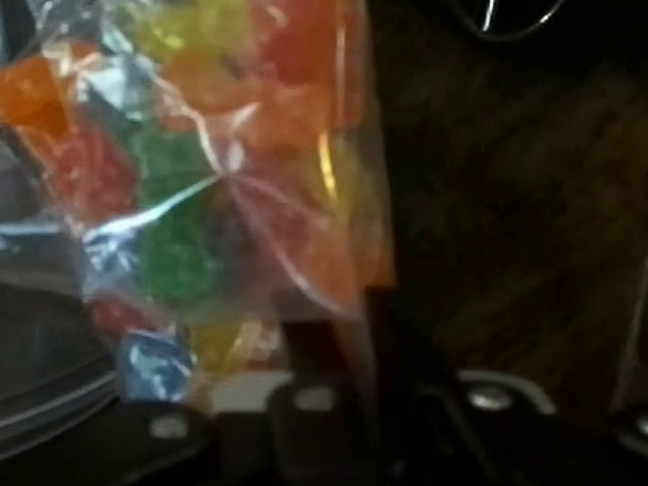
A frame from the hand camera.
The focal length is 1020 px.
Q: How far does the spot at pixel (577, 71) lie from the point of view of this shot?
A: 55.5cm.
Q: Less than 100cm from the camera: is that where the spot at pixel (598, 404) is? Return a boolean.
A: True
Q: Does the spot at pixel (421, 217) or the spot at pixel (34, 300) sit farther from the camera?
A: The spot at pixel (421, 217).
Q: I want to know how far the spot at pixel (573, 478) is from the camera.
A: 10.9cm.
